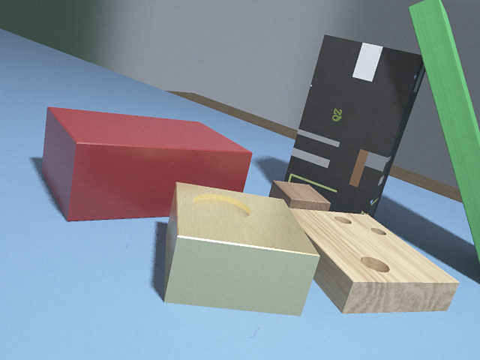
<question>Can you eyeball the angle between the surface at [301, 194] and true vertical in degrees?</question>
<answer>About 90°.</answer>
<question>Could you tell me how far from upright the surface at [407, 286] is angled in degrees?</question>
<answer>About 1°.</answer>
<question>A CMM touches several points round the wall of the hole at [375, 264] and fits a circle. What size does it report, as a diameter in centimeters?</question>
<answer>About 1.8 centimeters.</answer>
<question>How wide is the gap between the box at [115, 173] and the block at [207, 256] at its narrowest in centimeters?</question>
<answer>About 2.4 centimeters.</answer>
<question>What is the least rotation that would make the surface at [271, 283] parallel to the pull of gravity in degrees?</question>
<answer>About 0°.</answer>
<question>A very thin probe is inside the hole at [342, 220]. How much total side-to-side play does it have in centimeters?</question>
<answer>About 1.3 centimeters.</answer>
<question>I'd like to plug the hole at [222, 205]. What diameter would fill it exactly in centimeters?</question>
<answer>About 3.5 centimeters.</answer>
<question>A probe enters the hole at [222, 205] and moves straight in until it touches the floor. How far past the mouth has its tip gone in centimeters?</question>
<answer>About 0.4 centimeters.</answer>
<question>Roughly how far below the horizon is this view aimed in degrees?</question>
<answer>About 18°.</answer>
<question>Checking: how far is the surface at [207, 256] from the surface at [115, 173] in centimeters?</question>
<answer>About 10.1 centimeters.</answer>
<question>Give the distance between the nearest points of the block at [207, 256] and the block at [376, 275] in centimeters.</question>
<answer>About 1.4 centimeters.</answer>
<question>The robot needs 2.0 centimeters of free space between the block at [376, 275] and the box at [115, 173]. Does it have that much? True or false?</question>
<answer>True.</answer>
